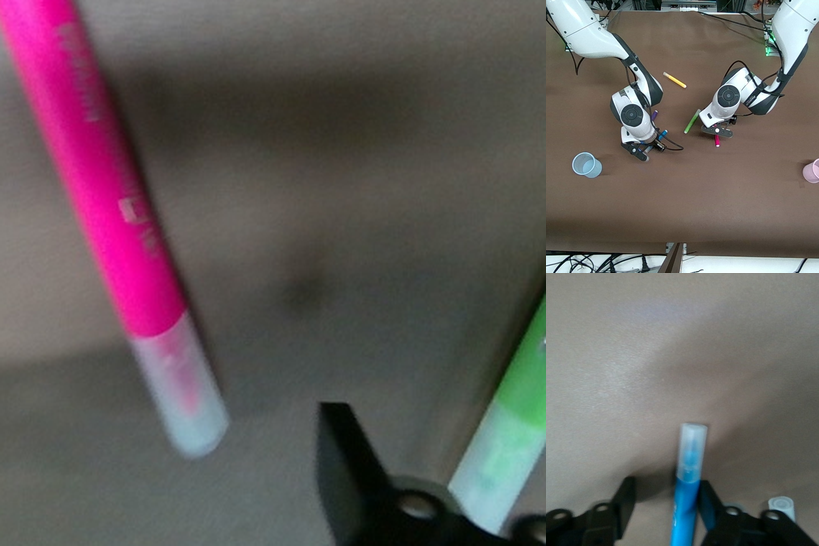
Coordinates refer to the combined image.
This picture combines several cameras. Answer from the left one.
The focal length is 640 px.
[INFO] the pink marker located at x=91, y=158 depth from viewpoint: 140 mm
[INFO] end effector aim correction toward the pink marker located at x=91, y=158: left by 10 mm, up by 69 mm
